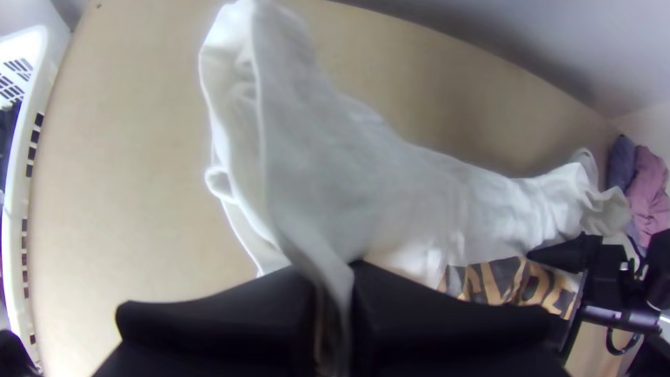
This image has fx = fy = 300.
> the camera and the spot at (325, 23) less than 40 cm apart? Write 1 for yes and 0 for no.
1
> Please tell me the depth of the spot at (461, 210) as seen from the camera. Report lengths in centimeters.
~29.2 cm
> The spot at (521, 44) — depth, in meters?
~0.524 m
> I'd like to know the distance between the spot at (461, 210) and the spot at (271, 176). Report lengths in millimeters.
~234 mm
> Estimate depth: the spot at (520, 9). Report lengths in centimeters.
~43.2 cm
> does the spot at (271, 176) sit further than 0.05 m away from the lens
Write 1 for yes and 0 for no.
1
